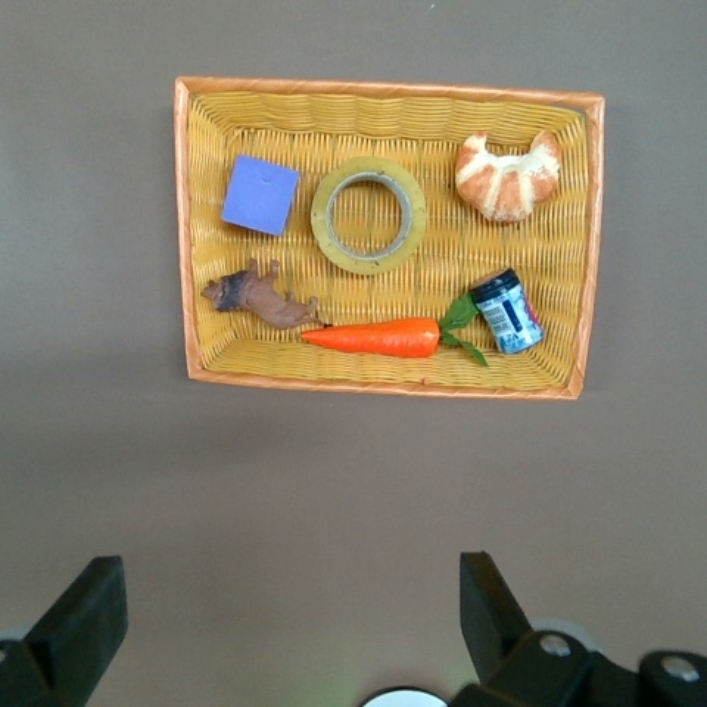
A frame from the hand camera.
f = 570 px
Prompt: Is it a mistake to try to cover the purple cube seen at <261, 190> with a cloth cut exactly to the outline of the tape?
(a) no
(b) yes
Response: (a)

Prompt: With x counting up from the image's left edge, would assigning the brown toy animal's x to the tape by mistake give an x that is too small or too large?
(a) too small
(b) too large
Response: (a)

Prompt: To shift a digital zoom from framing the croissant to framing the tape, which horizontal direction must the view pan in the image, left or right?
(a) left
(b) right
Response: (a)

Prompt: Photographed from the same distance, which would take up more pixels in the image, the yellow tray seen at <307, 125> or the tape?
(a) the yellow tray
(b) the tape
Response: (a)

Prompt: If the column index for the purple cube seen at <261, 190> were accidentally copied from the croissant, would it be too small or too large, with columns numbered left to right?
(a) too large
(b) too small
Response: (a)

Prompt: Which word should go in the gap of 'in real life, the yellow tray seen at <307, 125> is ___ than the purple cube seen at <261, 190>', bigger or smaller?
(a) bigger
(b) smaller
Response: (a)

